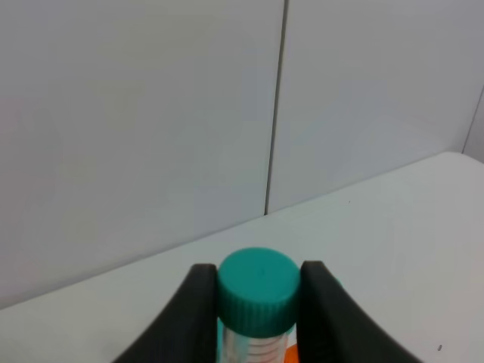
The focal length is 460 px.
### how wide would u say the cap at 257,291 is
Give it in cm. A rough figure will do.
2 centimetres

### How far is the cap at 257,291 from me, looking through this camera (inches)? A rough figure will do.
4 inches

